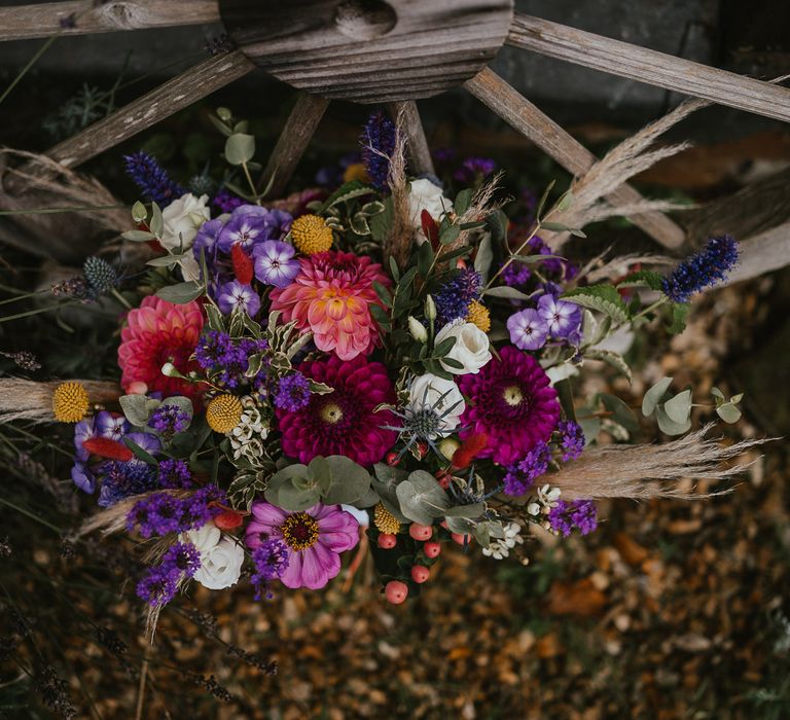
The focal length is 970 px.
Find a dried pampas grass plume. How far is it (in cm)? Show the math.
Location: (651, 467)
Edge pixels: (550, 483), (766, 440)
Span in the image = sqrt((766 - 550)^2 + (483 - 440)^2) = 220 px
Actual span ≈ 14.5 cm
Distance = focal length * actual span / span in the image = 970 * 14.5 / 220 = 63.9 cm
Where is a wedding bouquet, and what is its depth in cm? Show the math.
Location: (369, 378)
Edge pixels: (56, 393), (734, 398)
Span in the image = sqrt((734 - 56)^2 + (398 - 393)^2) = 678 px
Actual span ≈ 45.2 cm
Distance = focal length * actual span / span in the image = 970 * 45.2 / 678 = 64.7 cm
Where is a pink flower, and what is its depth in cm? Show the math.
Location: (342, 414)
Edge pixels: (284, 453), (389, 380)
Span in the image = sqrt((389 - 284)^2 + (453 - 380)^2) = 128 px
Actual span ≈ 8.3 cm
Distance = focal length * actual span / span in the image = 970 * 8.3 / 128 = 62.9 cm
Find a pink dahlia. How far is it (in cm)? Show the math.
Location: (509, 405)
Edge pixels: (505, 464), (512, 347)
Span in the image = sqrt((512 - 505)^2 + (464 - 347)^2) = 117 px
Actual span ≈ 7.8 cm
Distance = focal length * actual span / span in the image = 970 * 7.8 / 117 = 64.7 cm
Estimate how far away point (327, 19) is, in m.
0.58
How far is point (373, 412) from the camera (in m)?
0.63
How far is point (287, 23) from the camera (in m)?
0.59
